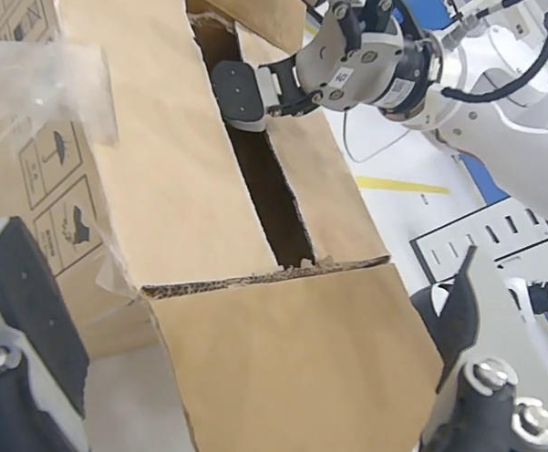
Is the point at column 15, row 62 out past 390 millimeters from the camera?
No.
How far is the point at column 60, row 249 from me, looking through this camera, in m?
0.191 meters.
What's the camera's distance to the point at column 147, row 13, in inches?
10.3 inches.
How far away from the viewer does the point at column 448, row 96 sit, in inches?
13.0 inches.
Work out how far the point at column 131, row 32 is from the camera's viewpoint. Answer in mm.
241 millimeters.
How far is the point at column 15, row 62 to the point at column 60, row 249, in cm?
8.9 centimeters.
